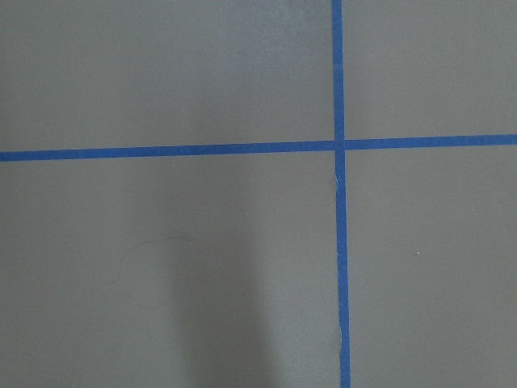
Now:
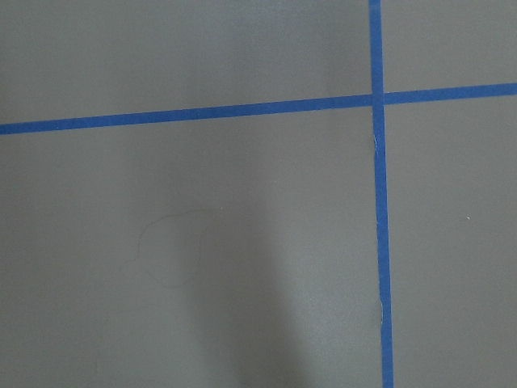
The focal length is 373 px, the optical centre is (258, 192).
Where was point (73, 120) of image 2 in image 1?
[67, 151]
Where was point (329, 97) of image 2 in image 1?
[298, 141]
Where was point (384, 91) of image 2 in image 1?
[345, 138]
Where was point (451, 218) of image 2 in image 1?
[403, 253]
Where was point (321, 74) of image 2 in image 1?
[291, 121]
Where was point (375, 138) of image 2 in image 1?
[337, 179]
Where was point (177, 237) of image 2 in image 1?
[155, 261]
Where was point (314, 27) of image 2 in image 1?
[286, 81]
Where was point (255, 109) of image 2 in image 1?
[232, 149]
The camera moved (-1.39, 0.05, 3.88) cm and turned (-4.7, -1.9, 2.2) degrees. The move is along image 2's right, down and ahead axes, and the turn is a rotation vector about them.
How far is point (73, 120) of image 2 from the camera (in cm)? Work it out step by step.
Match in image 1: (67, 151)
Lens distortion: small
With the camera's turn undone = (67, 151) rotated by (4.7, 1.9, -2.2) degrees = (78, 128)
Disparity in y = 128 − 120 = 8 px, too small to triangulate
Depth by eye ≈ 35.5 cm
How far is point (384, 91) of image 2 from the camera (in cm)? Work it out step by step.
Match in image 1: (345, 138)
Lens distortion: small
With the camera's turn undone = (345, 138) rotated by (4.7, 1.9, -2.2) degrees = (357, 102)
Disparity in x = 357 − 384 = -27 px
Pixels from centre = 357 − 258 = 99 px
Depth = (focal length × move right − pixels from centre × move ahead) ÷ disparity = (373 × (-1.39) − 99 × 3.88) ÷ (-27) = (-518.47 − 384.12) ÷ (-27) = -902.59 ÷ (-27) = 33.4 cm
